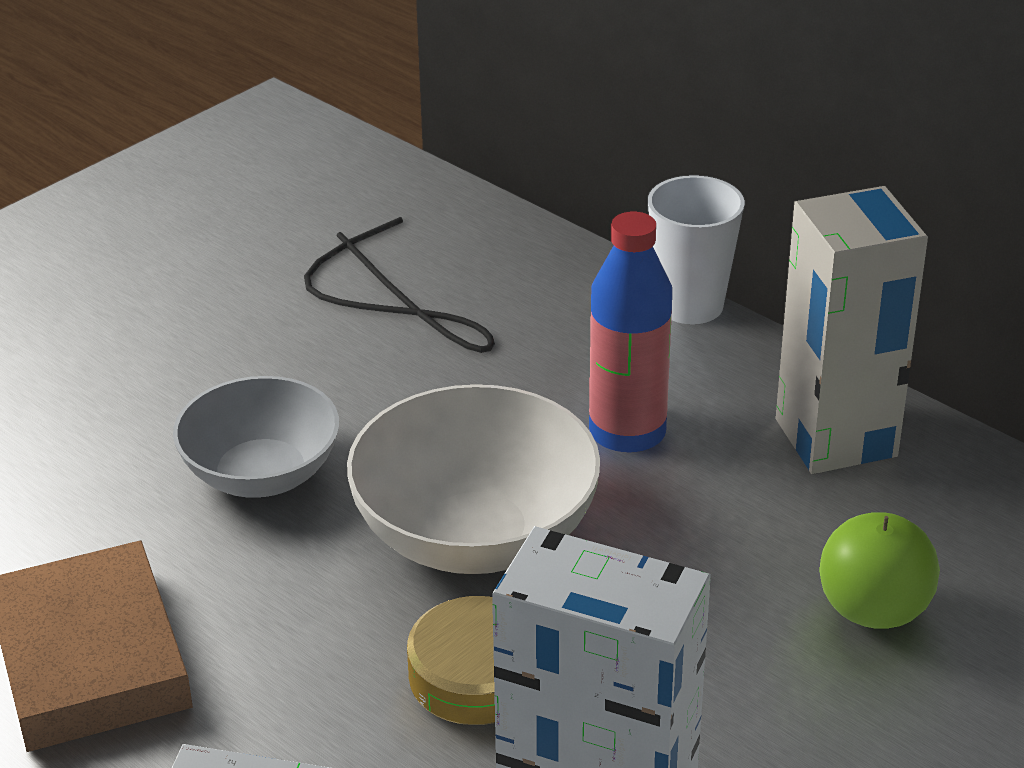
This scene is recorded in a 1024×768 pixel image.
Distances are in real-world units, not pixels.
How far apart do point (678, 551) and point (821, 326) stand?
17.8 centimetres

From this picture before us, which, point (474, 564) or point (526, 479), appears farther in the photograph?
point (526, 479)

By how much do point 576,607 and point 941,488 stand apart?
16.77 inches

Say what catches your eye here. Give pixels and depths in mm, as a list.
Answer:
- bottle (630,340): 1381 mm
- bowl (472,474): 1412 mm

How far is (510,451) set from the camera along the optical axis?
1.412 metres

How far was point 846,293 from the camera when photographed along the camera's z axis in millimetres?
1329

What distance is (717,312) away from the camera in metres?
1.567

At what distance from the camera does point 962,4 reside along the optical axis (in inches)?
61.15

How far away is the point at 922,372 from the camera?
1.760 metres

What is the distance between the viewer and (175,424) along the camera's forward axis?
1.406 meters

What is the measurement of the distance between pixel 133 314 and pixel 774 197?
1.891 ft

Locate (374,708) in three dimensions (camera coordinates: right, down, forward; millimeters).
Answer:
(-85, 200, 1246)

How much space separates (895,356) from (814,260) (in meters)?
0.094

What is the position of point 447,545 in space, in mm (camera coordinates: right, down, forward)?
(-41, 102, 1277)

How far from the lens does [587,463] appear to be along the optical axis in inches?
53.70

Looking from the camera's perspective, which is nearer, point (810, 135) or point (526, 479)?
point (526, 479)

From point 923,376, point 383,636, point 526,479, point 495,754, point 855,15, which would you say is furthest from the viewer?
point 923,376

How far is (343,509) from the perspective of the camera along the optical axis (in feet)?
4.577
